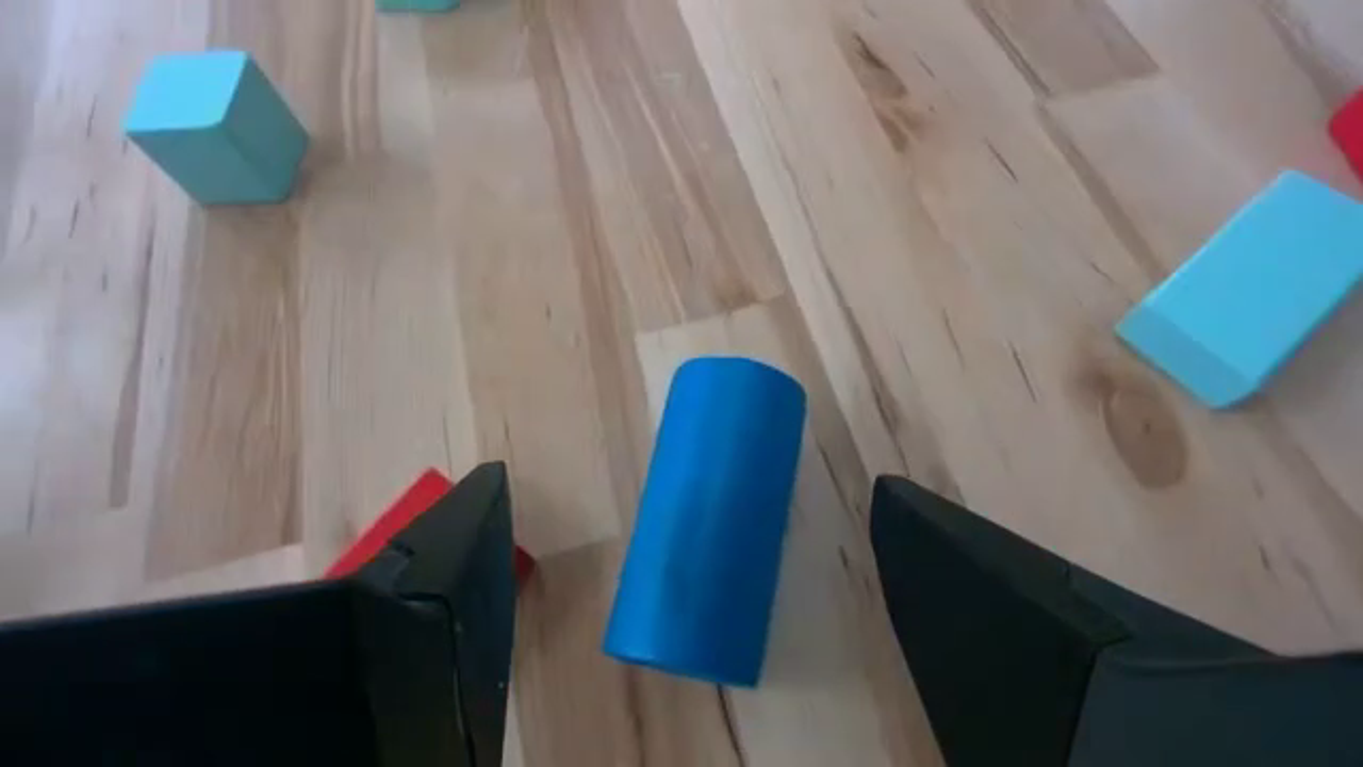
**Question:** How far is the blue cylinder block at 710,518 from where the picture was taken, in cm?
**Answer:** About 13.1 centimetres from the camera.

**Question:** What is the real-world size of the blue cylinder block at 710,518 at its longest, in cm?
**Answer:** Estimated 6.2 centimetres.

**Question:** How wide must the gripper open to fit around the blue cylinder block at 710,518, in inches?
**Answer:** Looks like 1.2 inches.

